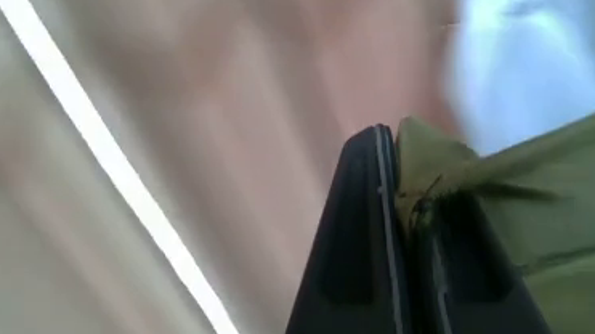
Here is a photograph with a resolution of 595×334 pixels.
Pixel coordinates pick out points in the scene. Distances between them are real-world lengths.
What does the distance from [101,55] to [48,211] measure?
0.510 feet

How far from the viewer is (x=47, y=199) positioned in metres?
0.492

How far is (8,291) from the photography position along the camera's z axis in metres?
0.534

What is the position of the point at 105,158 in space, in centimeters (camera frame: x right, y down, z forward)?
(-17.4, -0.8, 49.2)

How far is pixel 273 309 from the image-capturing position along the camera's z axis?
2.220 feet

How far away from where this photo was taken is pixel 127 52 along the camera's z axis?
18.00 inches

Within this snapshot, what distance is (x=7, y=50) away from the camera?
1.379 feet

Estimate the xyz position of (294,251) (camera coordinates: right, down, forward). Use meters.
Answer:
(-0.003, 0.103, 0.640)

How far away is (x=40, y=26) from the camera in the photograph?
426mm

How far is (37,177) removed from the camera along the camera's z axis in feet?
1.570

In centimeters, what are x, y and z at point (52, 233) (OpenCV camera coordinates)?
(-23.0, 6.3, 51.1)

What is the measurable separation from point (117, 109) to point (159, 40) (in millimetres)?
72

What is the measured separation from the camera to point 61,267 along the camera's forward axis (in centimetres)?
53.4

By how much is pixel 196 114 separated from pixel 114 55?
0.292 feet

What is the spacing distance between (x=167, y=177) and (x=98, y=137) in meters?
0.076

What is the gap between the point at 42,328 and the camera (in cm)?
56.7

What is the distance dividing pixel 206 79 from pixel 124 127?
0.085 metres
